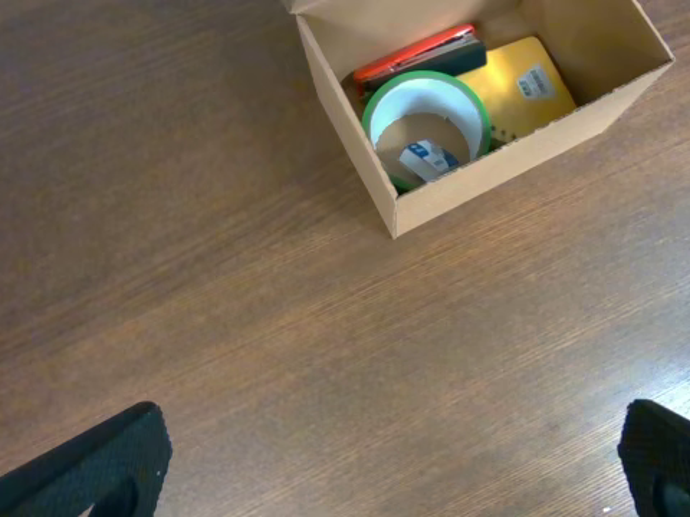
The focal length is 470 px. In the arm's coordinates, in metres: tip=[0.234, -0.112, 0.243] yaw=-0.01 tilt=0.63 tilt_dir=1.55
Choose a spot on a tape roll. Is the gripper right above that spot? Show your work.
Tape roll: at (420, 92)
Spot straight below the gripper: (396, 365)
Gap right in the image: about 0.016 m
Gap up in the image: about 0.199 m
Image right, in the arm's axes = (cos(yaw), sin(yaw)) = (cos(-0.01), sin(-0.01)) = (1.000, -0.010)
Image up, in the arm's axes = (-sin(yaw), cos(yaw)) = (0.010, 1.000)
Move = gap right * image right + gap up * image up = 0.016 * (1.000, -0.010) + 0.199 * (0.010, 1.000) = (0.018, 0.199) m
New position = tip + move = (0.234, -0.112) + (0.018, 0.199) = (0.252, 0.087) m
Length of the move = sqrt(0.018^2 + 0.199^2) = 0.200 m
Lined up (within 0.02 m)? 0.200 >= 0.02, so no
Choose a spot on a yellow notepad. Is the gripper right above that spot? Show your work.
Yellow notepad: at (519, 86)
Spot straight below the gripper: (396, 365)
Gap right in the image: about 0.093 m
Gap up in the image: about 0.213 m
Image right, in the arm's axes = (cos(yaw), sin(yaw)) = (cos(-0.01), sin(-0.01)) = (1.000, -0.010)
Image up, in the arm's axes = (-sin(yaw), cos(yaw)) = (0.010, 1.000)
Move = gap right * image right + gap up * image up = 0.093 * (1.000, -0.010) + 0.213 * (0.010, 1.000) = (0.095, 0.212) m
New position = tip + move = (0.234, -0.112) + (0.095, 0.212) = (0.329, 0.100) m
Length of the move = sqrt(0.095^2 + 0.212^2) = 0.232 m
Lined up (within 0.02 m)? 0.232 >= 0.02, so no
